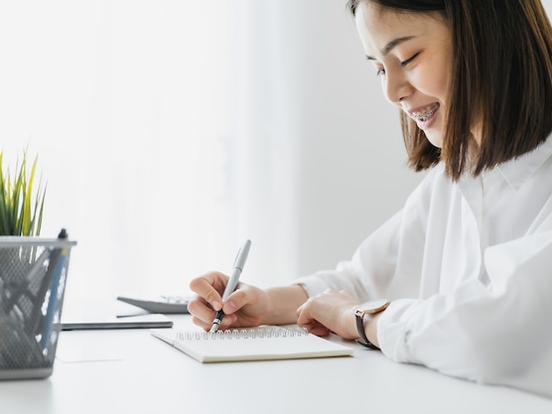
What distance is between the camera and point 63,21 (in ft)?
8.03

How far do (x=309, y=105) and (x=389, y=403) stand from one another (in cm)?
217

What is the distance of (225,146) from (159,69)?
1.16 ft

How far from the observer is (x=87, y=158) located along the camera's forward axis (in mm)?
2481

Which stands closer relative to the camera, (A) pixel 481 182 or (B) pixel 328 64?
(A) pixel 481 182

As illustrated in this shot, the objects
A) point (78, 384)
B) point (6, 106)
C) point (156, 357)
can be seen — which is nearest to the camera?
point (78, 384)

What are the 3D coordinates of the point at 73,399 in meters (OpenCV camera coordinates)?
(-0.18, 0.18, 0.69)

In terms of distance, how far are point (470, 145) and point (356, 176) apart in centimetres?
161

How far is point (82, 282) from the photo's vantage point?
250cm

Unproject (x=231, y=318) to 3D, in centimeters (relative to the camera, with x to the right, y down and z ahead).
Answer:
(-7, 18, 120)

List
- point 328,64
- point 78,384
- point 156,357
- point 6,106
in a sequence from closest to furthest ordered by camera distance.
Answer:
point 78,384, point 156,357, point 6,106, point 328,64

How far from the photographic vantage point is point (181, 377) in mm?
795

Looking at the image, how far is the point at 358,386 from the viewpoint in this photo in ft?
2.50

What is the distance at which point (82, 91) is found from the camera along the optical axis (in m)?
2.47

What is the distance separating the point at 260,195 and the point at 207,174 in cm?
21

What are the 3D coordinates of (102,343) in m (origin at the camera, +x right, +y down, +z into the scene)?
(-0.24, 0.19, 1.04)

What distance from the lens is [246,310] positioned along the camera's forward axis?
1244 mm

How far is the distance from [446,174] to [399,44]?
23cm

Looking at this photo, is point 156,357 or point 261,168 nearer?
point 156,357

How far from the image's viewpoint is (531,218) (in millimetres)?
1203

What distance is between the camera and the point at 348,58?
286cm

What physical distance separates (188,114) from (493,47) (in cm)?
158
